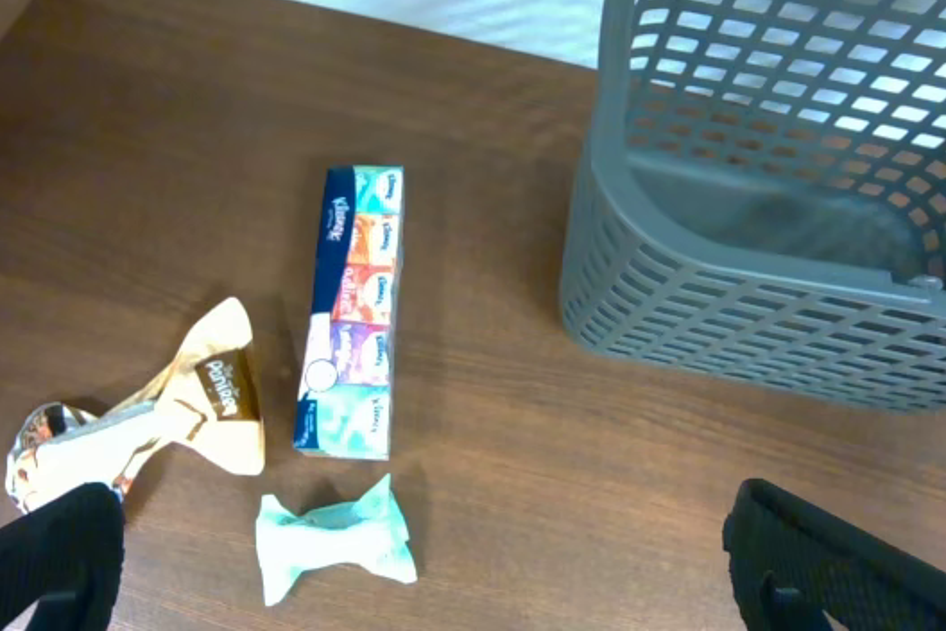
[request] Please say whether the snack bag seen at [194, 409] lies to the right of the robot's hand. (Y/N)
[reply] N
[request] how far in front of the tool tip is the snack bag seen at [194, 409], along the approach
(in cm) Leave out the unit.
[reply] 30.9
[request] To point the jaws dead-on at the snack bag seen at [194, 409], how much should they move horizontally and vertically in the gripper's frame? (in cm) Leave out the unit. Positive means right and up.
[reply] (-20.4, -20.4)
